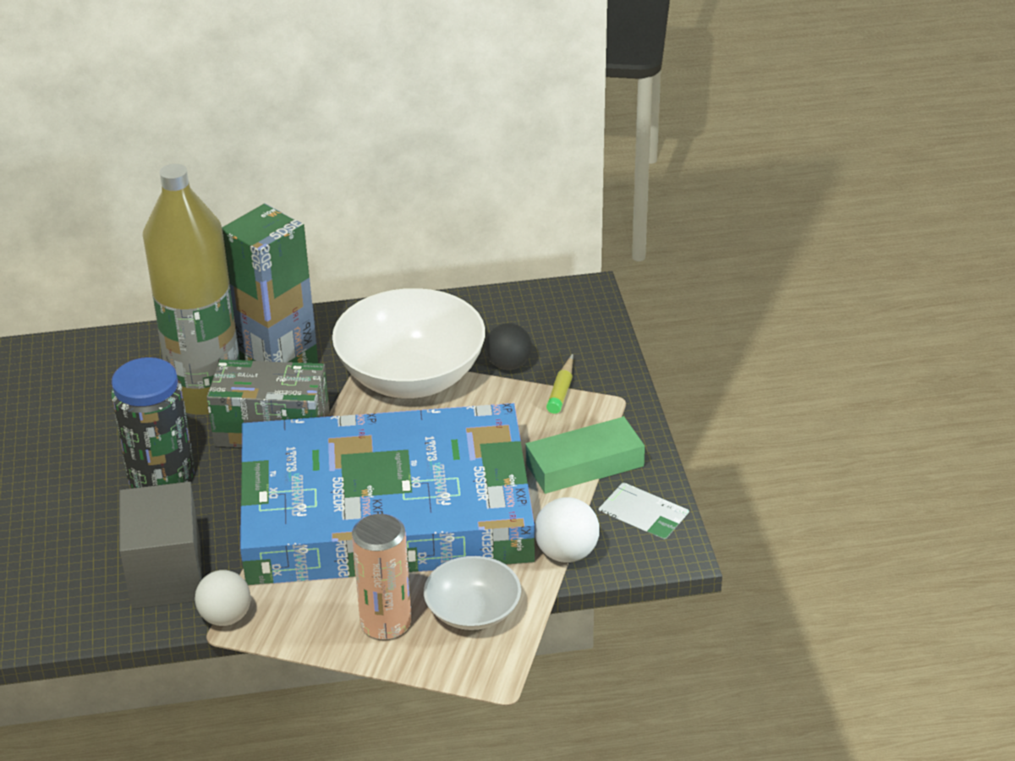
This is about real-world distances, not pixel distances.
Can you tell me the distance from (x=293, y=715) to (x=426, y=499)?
3.440 ft

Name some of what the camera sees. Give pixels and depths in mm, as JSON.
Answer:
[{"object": "block", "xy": [584, 455], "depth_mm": 2087}, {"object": "box", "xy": [263, 396], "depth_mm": 2107}]

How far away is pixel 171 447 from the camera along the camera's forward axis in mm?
2051

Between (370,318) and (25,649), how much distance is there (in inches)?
23.62

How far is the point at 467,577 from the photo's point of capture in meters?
1.967

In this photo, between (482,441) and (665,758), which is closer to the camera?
(482,441)

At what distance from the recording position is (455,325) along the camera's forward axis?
227.1cm

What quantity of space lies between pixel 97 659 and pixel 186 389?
1.275 feet

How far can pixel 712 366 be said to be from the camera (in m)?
3.604

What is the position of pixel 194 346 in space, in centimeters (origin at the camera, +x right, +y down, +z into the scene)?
(-35.8, -3.9, 213.8)

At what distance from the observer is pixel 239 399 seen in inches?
82.90

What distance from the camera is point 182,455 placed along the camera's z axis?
2071 millimetres

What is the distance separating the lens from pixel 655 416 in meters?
2.188

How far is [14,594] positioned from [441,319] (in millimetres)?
616

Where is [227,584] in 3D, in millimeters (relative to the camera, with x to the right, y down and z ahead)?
(-286, 208, 1902)

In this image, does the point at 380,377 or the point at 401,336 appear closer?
the point at 380,377

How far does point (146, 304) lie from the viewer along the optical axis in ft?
8.123

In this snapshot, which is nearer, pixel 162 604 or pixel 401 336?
pixel 162 604
